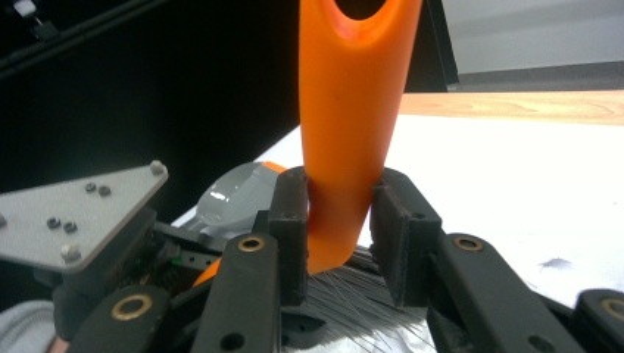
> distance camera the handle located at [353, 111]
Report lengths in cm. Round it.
That's 8 centimetres.
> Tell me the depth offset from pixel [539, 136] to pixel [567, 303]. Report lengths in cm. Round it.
Roughly -13 centimetres.
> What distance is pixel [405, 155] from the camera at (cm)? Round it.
It's roughly 40 centimetres from the lens.
